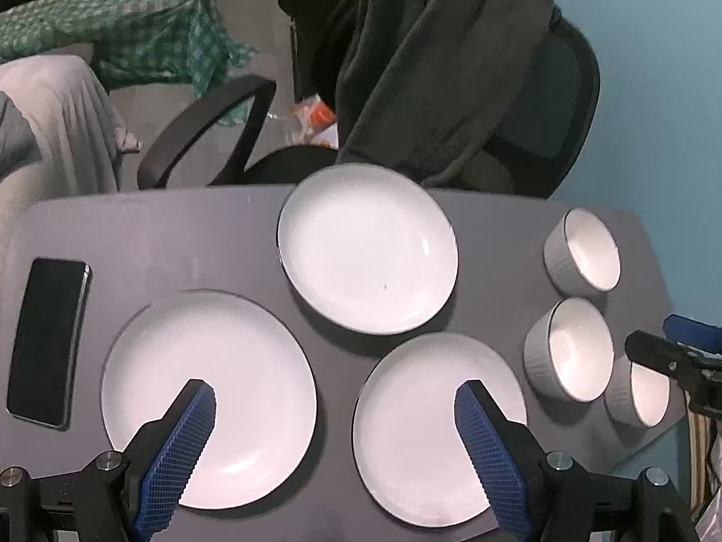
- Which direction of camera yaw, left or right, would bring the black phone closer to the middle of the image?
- left
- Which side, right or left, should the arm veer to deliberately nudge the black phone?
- left
